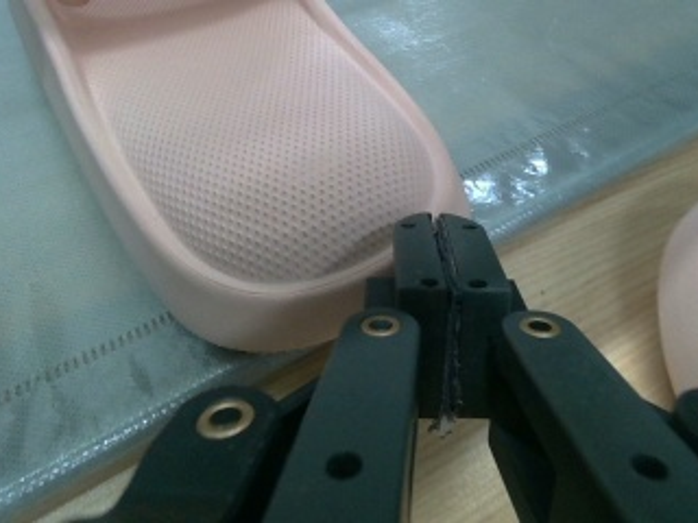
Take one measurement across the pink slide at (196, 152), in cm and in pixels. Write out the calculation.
Physical size ≈ 8.6 cm
Opposite edges: (106, 212), (360, 46)
Apparent size = √((360 − 106)² + (212 − 46)²) = 303 px
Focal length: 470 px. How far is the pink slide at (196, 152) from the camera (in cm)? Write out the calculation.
Depth = focal length × physical size / apparent size = 470 × 8.6 / 303 = 13.3 cm
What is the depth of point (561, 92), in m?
0.185
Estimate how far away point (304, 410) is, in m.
0.066
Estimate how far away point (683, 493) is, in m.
0.046
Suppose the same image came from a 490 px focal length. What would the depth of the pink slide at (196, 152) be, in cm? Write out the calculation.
Depth = focal length × physical size / apparent size = 490 × 8.6 / 303 = 13.9 cm
